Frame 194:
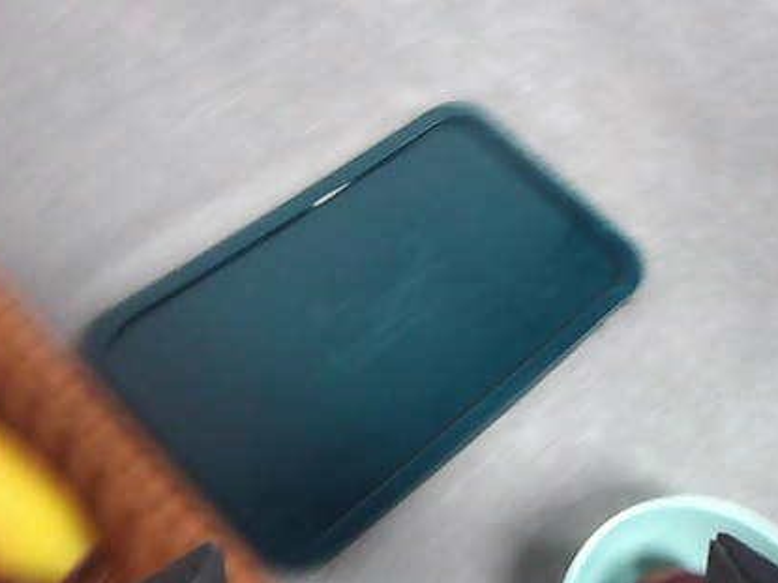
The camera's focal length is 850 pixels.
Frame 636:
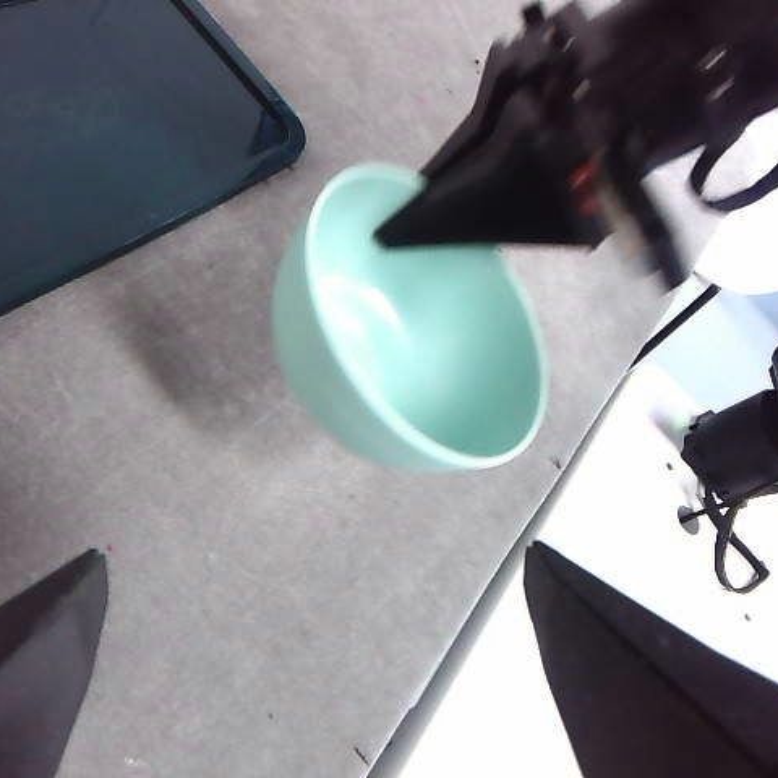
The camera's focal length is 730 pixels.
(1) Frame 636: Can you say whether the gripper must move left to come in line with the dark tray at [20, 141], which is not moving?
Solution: Yep
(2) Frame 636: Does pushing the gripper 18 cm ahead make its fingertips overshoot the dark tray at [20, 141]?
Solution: Nope
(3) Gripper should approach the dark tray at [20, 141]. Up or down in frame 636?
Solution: Up
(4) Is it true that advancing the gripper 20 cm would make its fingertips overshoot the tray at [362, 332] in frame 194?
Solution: Nope
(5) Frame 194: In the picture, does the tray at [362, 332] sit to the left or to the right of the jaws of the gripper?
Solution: Left
